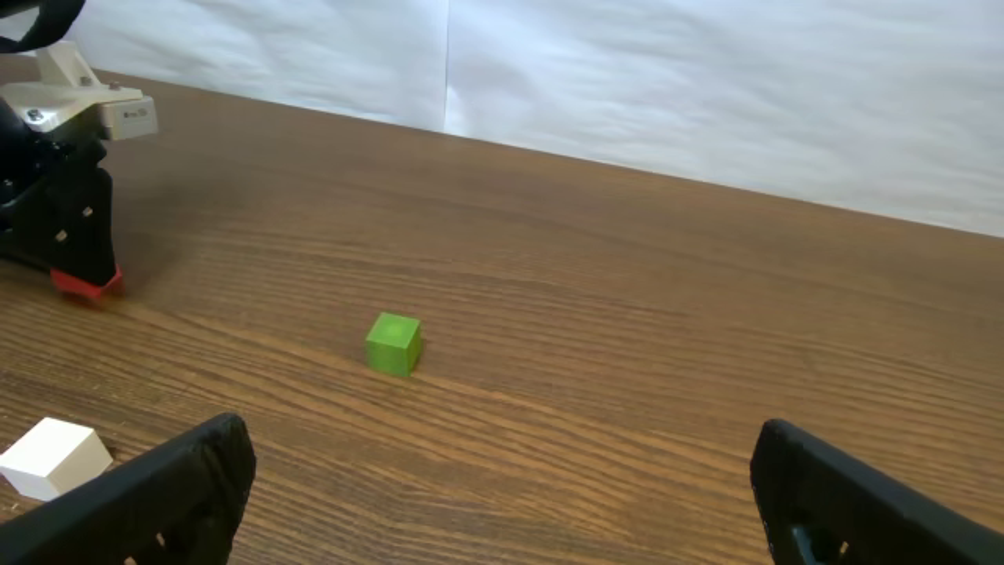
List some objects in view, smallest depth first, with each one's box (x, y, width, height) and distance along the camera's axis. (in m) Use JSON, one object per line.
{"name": "white cube", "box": [0, 417, 111, 84], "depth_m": 0.229}
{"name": "green cube", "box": [367, 312, 55, 65], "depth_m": 0.316}

